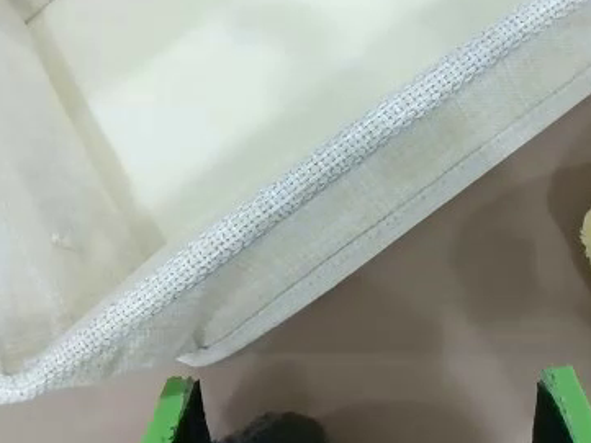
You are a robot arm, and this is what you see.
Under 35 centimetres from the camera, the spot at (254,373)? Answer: yes
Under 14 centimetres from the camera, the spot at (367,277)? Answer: no
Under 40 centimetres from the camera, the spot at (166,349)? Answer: yes
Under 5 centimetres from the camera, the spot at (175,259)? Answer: no
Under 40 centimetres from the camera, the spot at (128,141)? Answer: yes
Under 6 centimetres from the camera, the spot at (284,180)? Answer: no
